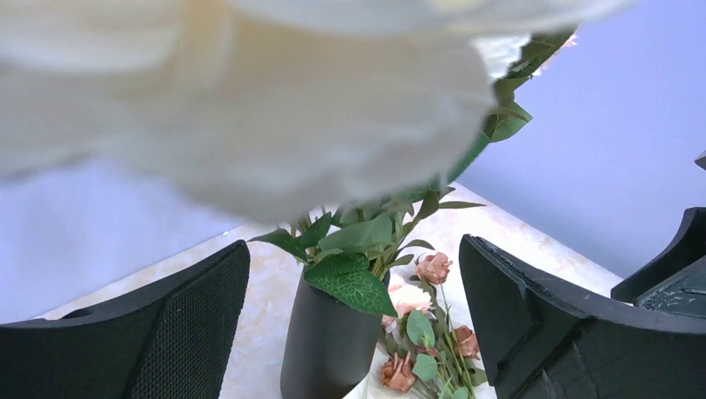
I'd like to know the distance between the spot at pixel (173, 325) and the spot at pixel (616, 192). Report lengths in centimetres. Leave out the unit.
79.7

How far apart are the spot at pixel (478, 254) and the spot at pixel (322, 369) in real space, point to point? Report lengths in centimetres. Leave out the unit.
24.7

camera to the spot at pixel (478, 254) distance pls
Report lengths in centimetres. Leave out the unit.
12.7

The spot at pixel (322, 369) — depth? Report lengths in centimetres. Leave out the unit.
32.1

